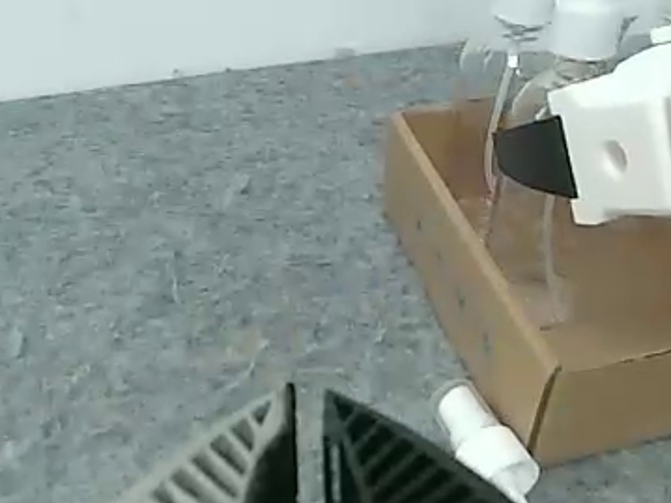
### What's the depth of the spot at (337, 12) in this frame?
53.4 cm

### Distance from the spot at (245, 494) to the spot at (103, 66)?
44.3 cm

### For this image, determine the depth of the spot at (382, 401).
32.2 cm

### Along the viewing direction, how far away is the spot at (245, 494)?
10.3 cm

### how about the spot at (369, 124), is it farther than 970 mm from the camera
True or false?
false

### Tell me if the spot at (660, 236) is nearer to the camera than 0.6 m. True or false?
true

